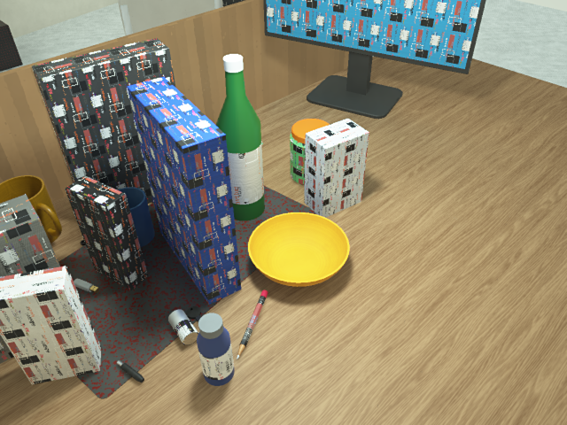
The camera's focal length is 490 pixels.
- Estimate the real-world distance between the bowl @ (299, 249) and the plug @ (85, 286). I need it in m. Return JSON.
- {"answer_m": 0.356}
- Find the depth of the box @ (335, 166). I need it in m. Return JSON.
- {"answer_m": 0.868}
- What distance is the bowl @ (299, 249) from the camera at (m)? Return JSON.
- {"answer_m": 0.862}
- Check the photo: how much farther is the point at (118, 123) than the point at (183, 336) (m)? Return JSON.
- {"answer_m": 0.143}
